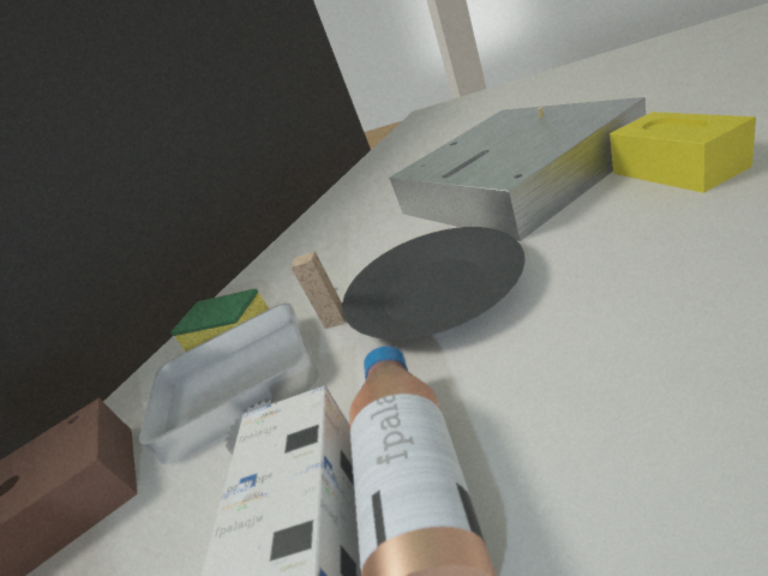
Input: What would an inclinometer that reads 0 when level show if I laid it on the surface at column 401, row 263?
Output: 25°
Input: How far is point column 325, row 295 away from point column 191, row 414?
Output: 0.158 m
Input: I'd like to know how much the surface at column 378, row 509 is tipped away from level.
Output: 22°
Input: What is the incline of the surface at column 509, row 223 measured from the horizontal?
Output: 90°
